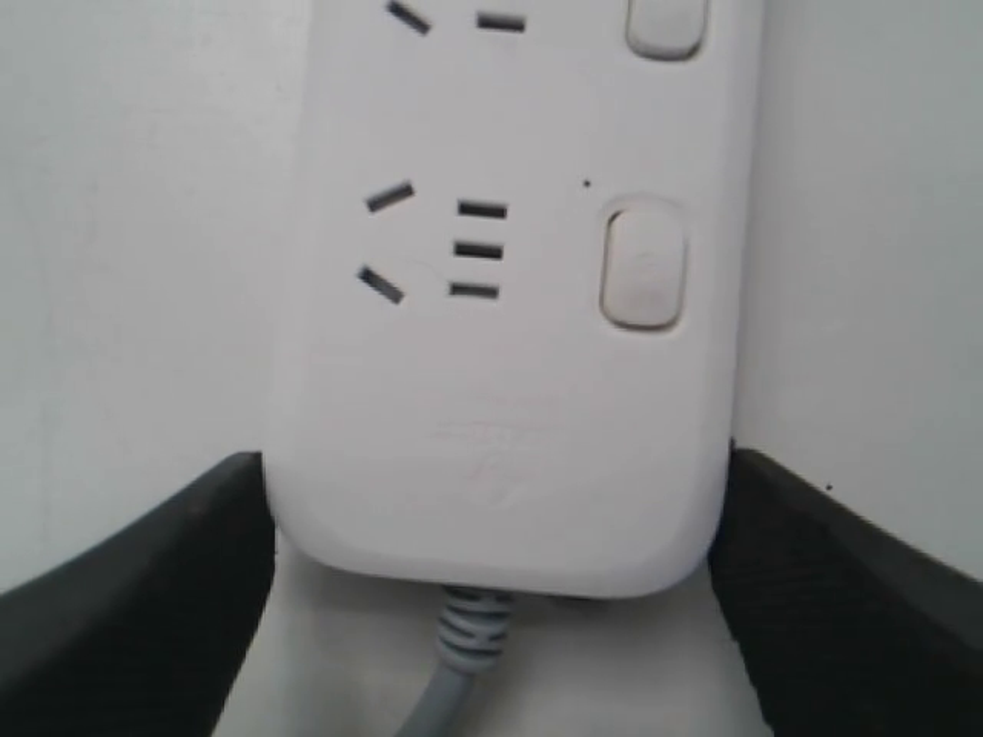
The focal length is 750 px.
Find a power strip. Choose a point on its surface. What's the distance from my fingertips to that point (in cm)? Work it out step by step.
Where the fingertips would meet: pixel (499, 536), depth ≈ 12.0 cm
Power strip: pixel (509, 384), depth ≈ 11.0 cm
Ahead = object depth − fingertip depth = 11.0 − 12.0 = -1.0 cm
Right of the fingertips ≈ 0.1 cm
Down from the fingertips ≈ -2.5 cm
Straight-line distance = √(ahead² + right² + down²) = √((-1.0)² + 0.1² + (-2.5)²) = 2.7 cm
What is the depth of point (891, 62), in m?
0.149
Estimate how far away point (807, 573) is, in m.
0.093
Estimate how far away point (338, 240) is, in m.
0.112
